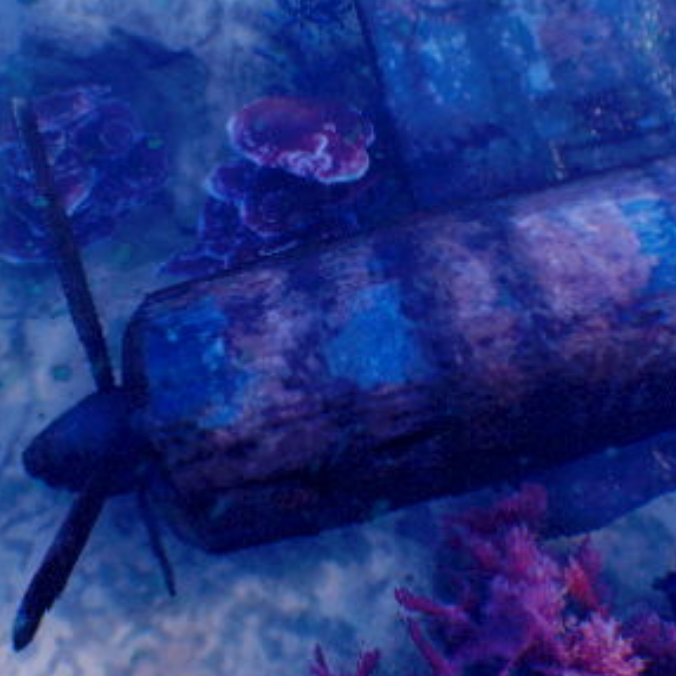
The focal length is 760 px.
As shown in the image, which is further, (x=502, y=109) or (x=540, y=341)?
(x=502, y=109)

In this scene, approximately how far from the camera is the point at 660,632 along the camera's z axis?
142 inches

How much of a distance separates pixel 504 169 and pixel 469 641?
271cm

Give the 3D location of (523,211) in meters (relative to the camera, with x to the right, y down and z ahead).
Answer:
(0.89, -0.61, 3.57)

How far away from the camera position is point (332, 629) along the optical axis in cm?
405

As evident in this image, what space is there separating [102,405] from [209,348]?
2.94 feet

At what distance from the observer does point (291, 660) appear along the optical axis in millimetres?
3963

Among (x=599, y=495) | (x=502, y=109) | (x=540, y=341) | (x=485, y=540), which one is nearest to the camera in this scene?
(x=540, y=341)

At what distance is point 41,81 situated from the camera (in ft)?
20.4

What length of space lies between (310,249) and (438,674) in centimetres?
208

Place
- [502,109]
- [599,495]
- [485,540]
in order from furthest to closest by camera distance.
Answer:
[502,109]
[599,495]
[485,540]

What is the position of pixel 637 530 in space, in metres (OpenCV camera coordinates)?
(1.70, 1.07, 4.33)

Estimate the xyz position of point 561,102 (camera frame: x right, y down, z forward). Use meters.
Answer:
(1.44, -1.52, 4.73)

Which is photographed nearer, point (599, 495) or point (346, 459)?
point (346, 459)

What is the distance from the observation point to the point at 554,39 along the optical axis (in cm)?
476

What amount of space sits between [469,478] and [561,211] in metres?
1.35

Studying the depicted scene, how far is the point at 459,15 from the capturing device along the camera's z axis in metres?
4.71

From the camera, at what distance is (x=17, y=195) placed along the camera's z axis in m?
5.65

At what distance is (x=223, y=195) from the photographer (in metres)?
4.85

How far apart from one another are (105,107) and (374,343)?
374 cm

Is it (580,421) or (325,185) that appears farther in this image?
(325,185)

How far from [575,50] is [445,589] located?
3418mm

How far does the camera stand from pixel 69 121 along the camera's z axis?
536 centimetres
